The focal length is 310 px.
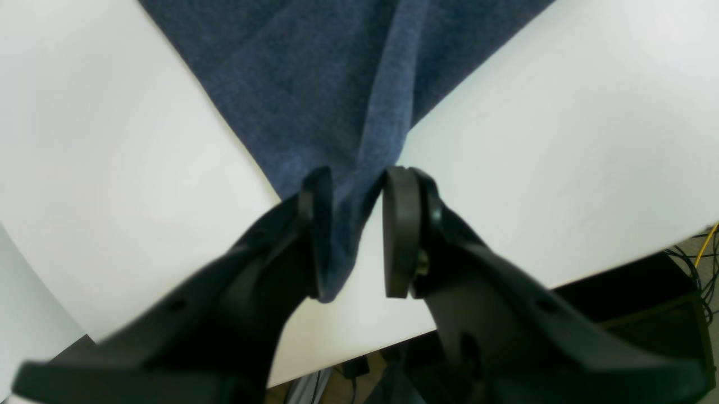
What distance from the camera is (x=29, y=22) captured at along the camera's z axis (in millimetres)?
176

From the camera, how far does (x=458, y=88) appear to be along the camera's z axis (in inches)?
5.15

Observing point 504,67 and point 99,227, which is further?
point 99,227

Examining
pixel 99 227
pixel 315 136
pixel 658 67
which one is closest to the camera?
pixel 658 67

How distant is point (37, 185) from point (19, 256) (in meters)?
0.124

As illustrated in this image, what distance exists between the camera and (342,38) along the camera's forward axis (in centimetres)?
13.4

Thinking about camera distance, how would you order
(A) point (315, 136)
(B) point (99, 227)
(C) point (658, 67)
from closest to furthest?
1. (C) point (658, 67)
2. (A) point (315, 136)
3. (B) point (99, 227)

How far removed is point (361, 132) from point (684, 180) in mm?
133

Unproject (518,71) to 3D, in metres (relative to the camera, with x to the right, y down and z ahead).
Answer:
(0.061, -0.054, 0.122)

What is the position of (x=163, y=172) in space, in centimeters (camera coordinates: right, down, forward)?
(-12.6, -2.0, 19.0)

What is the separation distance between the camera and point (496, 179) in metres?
0.139

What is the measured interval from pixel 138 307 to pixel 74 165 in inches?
4.98

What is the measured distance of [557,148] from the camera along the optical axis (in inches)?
5.05

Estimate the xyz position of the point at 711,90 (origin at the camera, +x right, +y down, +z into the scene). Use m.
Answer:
(0.123, -0.041, 0.105)

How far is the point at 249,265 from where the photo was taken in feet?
0.235

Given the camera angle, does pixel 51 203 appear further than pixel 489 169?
Yes

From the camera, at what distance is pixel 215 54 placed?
151mm

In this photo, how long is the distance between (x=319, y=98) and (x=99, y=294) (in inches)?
11.29

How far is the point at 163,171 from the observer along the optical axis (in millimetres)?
189

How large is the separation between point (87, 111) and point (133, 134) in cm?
3.6

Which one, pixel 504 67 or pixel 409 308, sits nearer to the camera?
pixel 504 67

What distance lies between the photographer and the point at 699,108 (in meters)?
0.108

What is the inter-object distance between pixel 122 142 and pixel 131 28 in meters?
0.070
